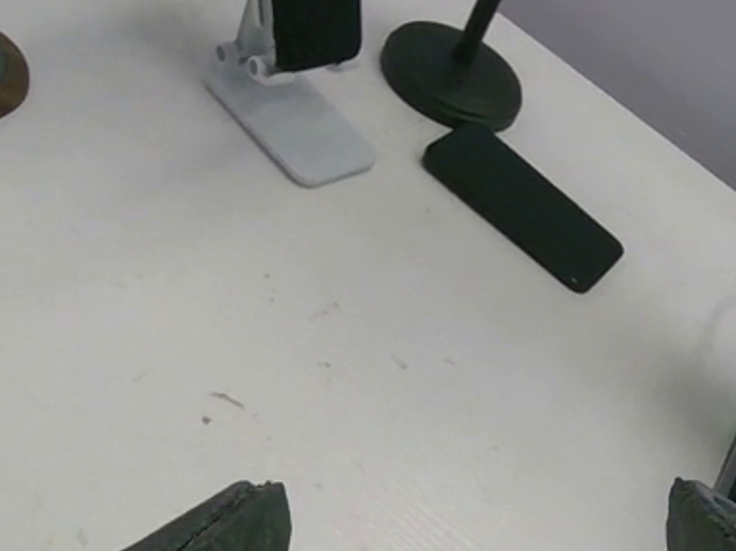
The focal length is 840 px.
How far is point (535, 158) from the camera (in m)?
0.62
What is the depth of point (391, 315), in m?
0.47
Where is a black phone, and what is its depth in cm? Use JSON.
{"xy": [473, 164], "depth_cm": 57.4}
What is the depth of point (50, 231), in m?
0.41
